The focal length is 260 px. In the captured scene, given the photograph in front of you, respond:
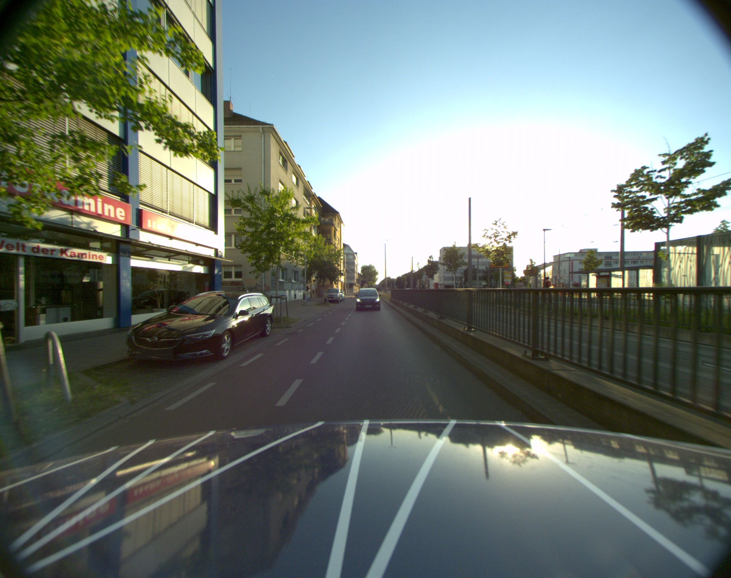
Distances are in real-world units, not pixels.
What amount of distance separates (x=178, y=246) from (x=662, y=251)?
18902mm

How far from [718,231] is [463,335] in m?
24.9

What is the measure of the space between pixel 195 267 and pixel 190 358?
1075cm

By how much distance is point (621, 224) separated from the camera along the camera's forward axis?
852cm

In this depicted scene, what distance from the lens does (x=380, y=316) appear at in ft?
49.4

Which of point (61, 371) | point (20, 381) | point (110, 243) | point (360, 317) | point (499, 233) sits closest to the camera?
point (20, 381)

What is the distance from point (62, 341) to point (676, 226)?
18226mm

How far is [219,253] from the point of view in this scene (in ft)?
45.7

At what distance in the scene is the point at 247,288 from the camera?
21.9 meters

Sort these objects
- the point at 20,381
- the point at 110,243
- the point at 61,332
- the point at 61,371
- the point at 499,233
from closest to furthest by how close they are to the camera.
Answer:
the point at 20,381
the point at 61,371
the point at 61,332
the point at 110,243
the point at 499,233

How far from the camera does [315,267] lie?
937 inches

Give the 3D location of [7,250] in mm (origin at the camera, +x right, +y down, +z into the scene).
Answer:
(-8417, -968, 6008)

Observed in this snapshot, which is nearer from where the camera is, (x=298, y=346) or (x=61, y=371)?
(x=61, y=371)

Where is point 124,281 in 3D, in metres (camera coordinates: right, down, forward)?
(-8.46, -0.35, 8.97)

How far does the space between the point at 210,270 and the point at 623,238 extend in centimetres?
3393

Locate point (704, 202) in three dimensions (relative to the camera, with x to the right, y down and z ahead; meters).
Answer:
(9.53, -2.51, 7.24)

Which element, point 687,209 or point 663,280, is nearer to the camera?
point 687,209

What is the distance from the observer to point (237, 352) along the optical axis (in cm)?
713

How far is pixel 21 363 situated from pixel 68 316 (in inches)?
131

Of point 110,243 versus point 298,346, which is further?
point 110,243

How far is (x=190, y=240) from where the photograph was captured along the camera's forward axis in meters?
11.6

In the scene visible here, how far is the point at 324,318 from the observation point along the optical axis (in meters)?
15.0

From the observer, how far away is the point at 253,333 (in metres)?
9.08
